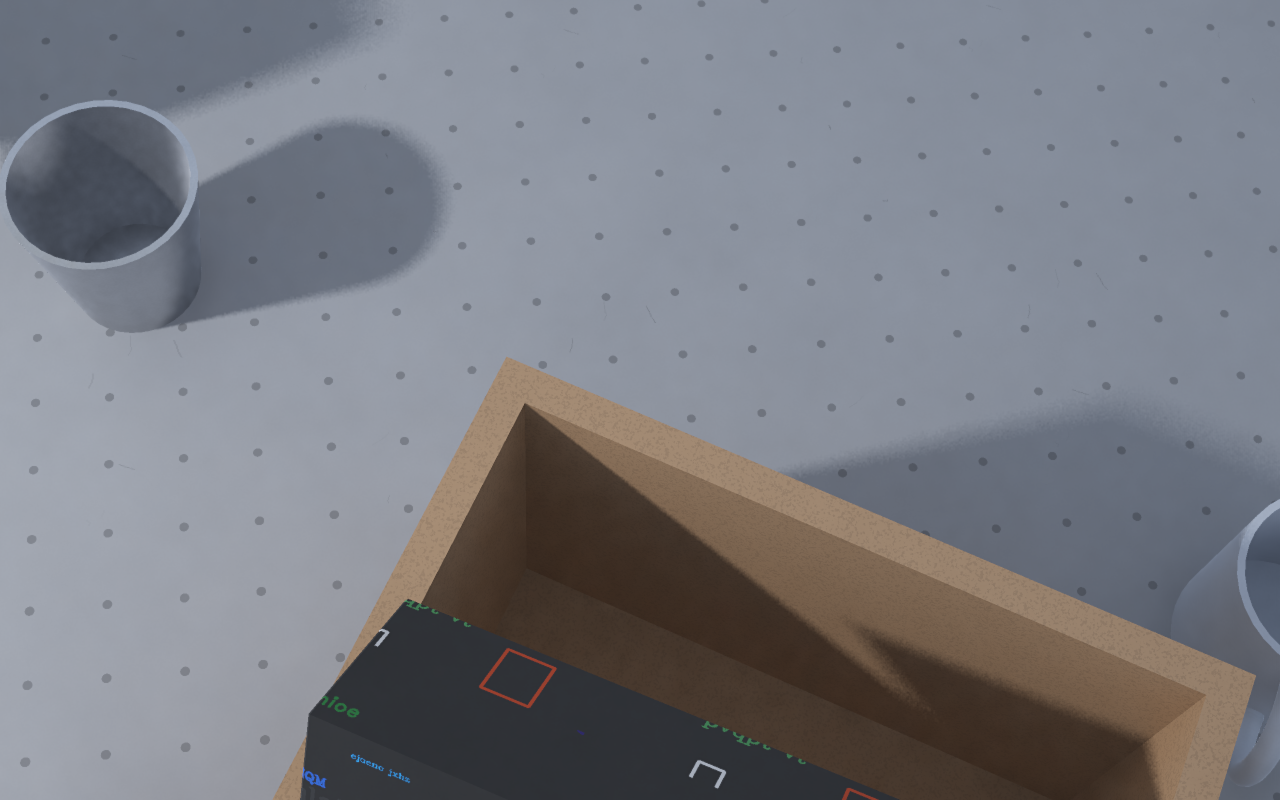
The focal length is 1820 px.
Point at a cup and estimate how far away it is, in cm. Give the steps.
Pixel: (109, 211)
Edges: (96, 101), (103, 325)
Apparent size = √((103 − 96)² + (325 − 101)²) = 224 px
True size ≈ 9.4 cm
Depth = focal length × true size ÷ apparent size = 1820 × 9.4 ÷ 224 = 76.4 cm
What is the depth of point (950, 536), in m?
0.766
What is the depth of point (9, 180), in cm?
72.4
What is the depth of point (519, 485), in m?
0.649
